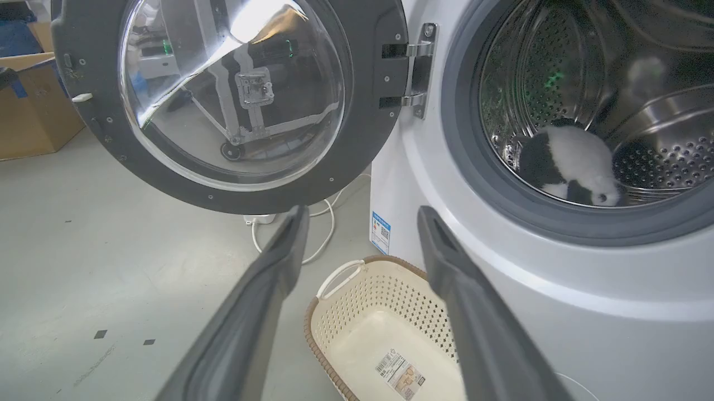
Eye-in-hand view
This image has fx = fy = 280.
Distance of the spot at pixel <362, 122> from the lens? 432 mm
Check which of the spot at pixel <606, 121> and the spot at pixel <72, 143> is farther from the camera. The spot at pixel <72, 143>
How far does the spot at pixel <458, 108> lie from the point of view of this shot? 412 mm
The spot at pixel <393, 153> is how far from the camera? 531 mm
In this photo, does the spot at pixel <300, 294> lie less than 390 mm from the point the shot was taken from? True or false? False
Find the distance between the spot at pixel <573, 196> and the camera. 466 mm
